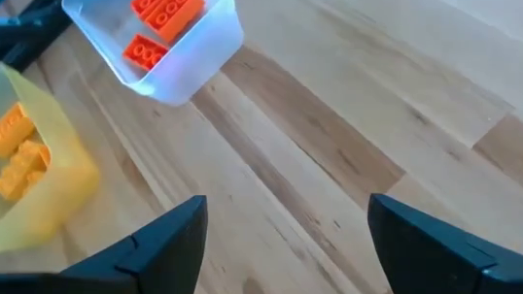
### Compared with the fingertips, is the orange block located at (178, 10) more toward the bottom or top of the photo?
top

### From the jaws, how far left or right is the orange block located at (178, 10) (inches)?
left by 4.0

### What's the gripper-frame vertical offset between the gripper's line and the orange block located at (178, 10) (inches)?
up by 3.3

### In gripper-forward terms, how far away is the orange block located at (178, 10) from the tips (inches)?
11.1

